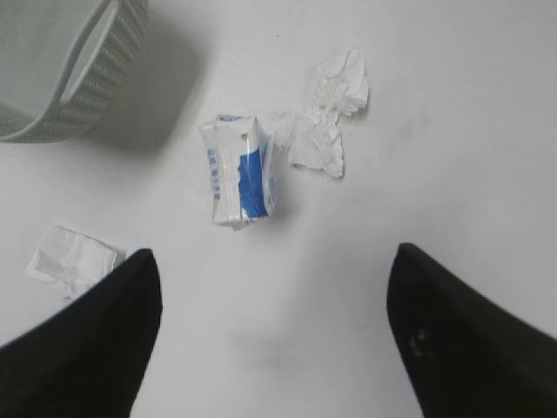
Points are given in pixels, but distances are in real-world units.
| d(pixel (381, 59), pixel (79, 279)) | 12.1in |
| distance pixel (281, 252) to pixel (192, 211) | 3.3in |
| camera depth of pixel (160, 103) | 14.3in |
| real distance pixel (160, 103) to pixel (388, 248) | 9.0in |
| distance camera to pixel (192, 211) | 14.4in |
